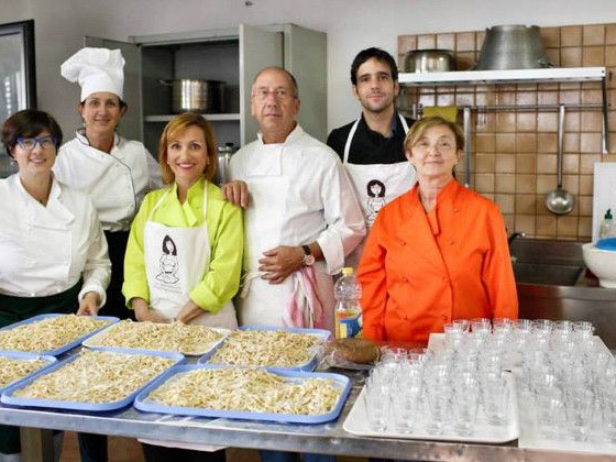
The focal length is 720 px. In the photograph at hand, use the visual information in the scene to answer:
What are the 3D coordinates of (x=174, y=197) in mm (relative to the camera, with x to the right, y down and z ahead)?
(-445, -112, 2400)

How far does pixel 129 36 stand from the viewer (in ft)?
12.8

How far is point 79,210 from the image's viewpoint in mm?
2495

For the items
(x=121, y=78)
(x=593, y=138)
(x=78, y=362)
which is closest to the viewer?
(x=78, y=362)

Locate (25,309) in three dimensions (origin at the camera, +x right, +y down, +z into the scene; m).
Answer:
(-0.94, 0.26, 2.39)

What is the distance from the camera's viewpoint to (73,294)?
8.13 ft

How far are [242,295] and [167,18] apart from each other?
2212 mm

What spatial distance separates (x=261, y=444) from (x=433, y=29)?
2.75 m

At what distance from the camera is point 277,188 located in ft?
8.26

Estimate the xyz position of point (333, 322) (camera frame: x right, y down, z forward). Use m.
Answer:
(0.09, 0.33, 2.62)

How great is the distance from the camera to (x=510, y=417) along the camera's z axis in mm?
1354

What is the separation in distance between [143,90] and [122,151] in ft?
3.94

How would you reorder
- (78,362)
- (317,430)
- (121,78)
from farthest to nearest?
(121,78) → (78,362) → (317,430)

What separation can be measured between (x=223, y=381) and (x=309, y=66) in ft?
7.85

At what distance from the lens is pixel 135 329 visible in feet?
6.51

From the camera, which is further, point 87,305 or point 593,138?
point 593,138

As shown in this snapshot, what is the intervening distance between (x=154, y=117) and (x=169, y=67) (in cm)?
44

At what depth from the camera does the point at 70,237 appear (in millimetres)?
2442

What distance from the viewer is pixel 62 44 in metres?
4.17

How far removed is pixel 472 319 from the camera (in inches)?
81.2

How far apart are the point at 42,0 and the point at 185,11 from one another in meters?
0.87

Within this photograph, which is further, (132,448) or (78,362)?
(132,448)

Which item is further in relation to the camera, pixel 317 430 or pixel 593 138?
pixel 593 138
